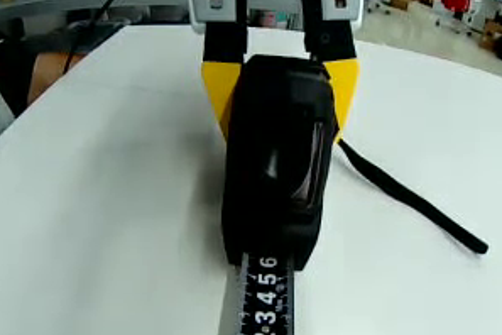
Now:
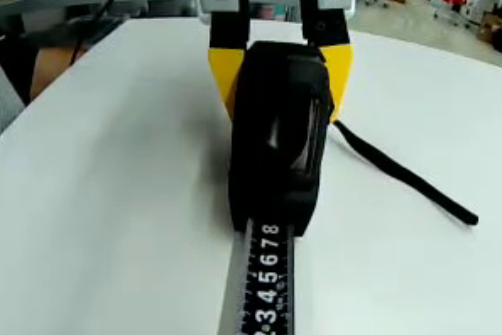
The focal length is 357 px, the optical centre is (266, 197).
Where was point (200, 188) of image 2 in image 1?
[194, 207]
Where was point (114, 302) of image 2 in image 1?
[102, 330]
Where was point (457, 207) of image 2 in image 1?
[466, 234]
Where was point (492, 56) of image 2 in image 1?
[494, 65]
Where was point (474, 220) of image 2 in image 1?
[483, 249]
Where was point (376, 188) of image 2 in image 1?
[379, 209]
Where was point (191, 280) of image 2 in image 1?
[184, 308]
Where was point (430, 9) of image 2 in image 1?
[432, 16]
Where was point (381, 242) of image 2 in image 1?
[384, 268]
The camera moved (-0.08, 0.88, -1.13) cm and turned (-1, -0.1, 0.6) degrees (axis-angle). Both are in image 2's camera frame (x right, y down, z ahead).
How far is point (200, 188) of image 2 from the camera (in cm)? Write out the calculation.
Match in image 1: (194, 207)
Lens distortion: small
With the camera's turn undone = (194, 207) rotated by (1, 0.1, -0.6) degrees = (195, 202)
Shift in y = 202 - 188 = 14 px
Pixels from centre = 202 - 197 = 5 px
Depth = (focal length × move down - pixels from centre × move ahead) / shift = (357 × 0.88 - 5 × (-1.13)) / 14 = (314.16 - (-5.65)) / 14 = 319.81 / 14 = 22.8 cm
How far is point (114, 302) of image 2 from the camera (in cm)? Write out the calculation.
Match in image 1: (102, 330)
Lens distortion: too large to triangulate
Depth by eye ≈ 15.7 cm
